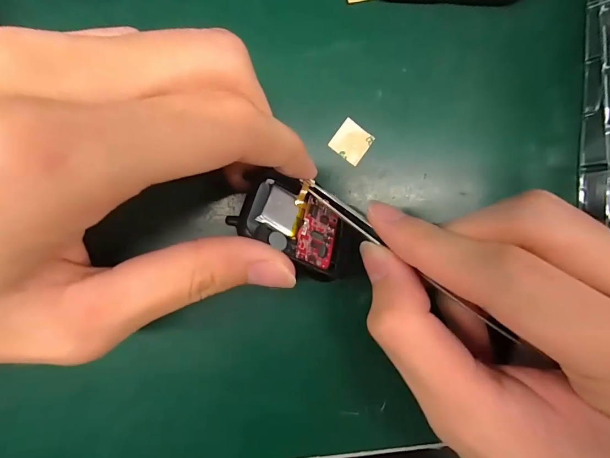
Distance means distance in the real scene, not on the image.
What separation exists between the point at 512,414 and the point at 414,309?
40mm

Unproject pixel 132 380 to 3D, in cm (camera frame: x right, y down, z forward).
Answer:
(-6.9, 6.1, 13.6)

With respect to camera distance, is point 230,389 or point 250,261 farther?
point 230,389

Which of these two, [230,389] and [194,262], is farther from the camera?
[230,389]

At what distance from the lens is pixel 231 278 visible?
10.7cm

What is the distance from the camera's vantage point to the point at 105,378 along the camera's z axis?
0.440ft

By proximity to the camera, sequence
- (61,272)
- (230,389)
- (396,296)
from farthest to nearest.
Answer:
(230,389), (396,296), (61,272)

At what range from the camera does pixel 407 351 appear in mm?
109

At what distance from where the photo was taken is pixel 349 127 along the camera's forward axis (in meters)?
0.146

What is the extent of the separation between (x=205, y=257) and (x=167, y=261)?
0.011 m

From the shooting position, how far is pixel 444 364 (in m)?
0.106

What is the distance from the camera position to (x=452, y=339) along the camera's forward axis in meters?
0.113

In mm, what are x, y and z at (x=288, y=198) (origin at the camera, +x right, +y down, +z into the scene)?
(-7, -12, 132)

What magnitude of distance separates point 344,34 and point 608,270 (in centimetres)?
12.7

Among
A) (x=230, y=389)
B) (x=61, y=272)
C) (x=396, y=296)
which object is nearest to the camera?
(x=61, y=272)

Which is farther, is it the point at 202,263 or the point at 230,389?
the point at 230,389

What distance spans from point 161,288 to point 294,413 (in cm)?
9.2

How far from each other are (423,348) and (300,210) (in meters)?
0.065

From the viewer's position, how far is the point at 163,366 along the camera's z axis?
140 millimetres

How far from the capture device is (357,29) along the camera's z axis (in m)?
0.147

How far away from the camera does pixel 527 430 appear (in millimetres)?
100

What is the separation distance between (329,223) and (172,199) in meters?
0.067

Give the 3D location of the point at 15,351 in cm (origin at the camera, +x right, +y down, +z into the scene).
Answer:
(-7.5, 3.2, 8.8)
